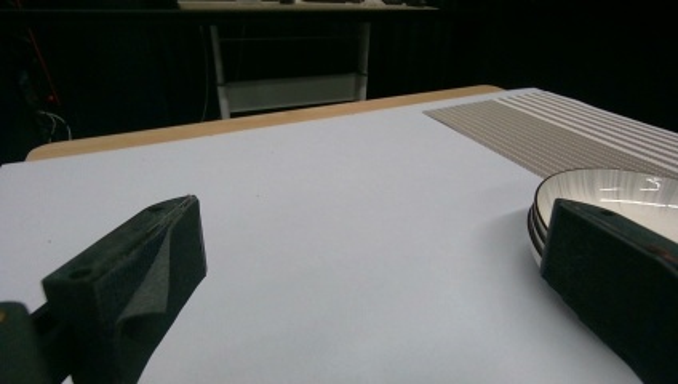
Q: I want to know how far the plate seen at (616,188) is from the camera. Answer in millimeters. Return JSON.
A: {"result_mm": 289}
Q: I want to know how far the spot at (389,128) is from the camera. Answer in millimeters. Return JSON.
A: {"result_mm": 465}
Q: I want to know how far the spot at (643,95) is from the camera. Answer in millimeters. Return JSON.
A: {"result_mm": 774}
Q: I want to know how far the spot at (240,212) is from the camera. Answer in millimeters. Return JSON.
A: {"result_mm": 298}
Q: I want to know how far the spot at (530,311) is from the camera. Answer in millimeters. Return JSON.
A: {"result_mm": 223}
Q: I want to know how far the spot at (50,72) is from the camera. Answer in millimeters. Return JSON.
A: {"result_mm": 1378}
Q: Depth estimate for the spot at (187,189), please. Answer in millimeters. Return JSON.
A: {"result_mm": 323}
Q: Quick one: depth of the spot at (443,364) (millimeters)? Return JSON.
A: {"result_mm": 189}
